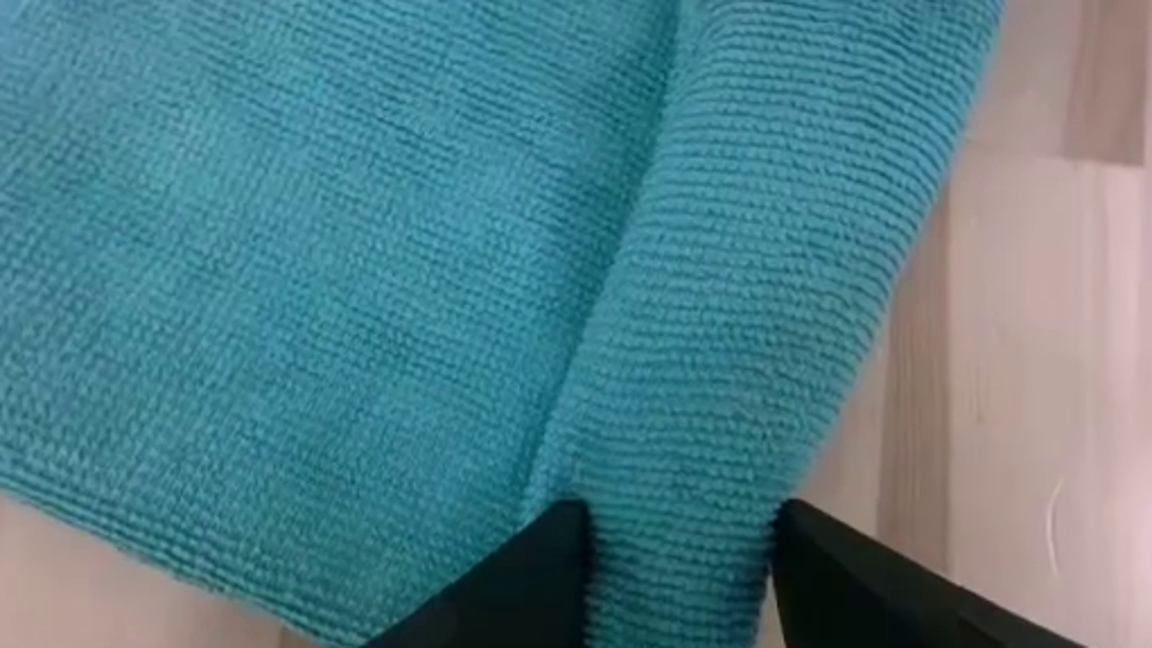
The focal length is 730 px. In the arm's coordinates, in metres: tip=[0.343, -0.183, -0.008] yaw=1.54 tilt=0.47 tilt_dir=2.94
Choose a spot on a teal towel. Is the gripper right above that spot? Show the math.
Teal towel: at (373, 267)
Spot straight below the gripper: (670, 534)
Offset right in the image ≈ -0.046 m
Offset up in the image ≈ 0.043 m
Image right, in the arm's axes = (cos(yaw), sin(yaw)) = (cos(1.54), sin(1.54)) = (0.031, 1.000)
Image up, in the arm's axes = (-sin(yaw), cos(yaw)) = (-1.000, 0.031)
Move = offset right × image right + offset up × image up = -0.046 × (0.031, 1.000) + 0.043 × (-1.000, 0.031) = (-0.044, -0.045) m
Goal = tip + move = (0.343, -0.183) + (-0.044, -0.045) = (0.299, -0.228) m
Length of the move = √((-0.044)² + (-0.045)²) = 0.063 m
Lined up (within 0.02 m)? 0.063 ≥ 0.02, so no
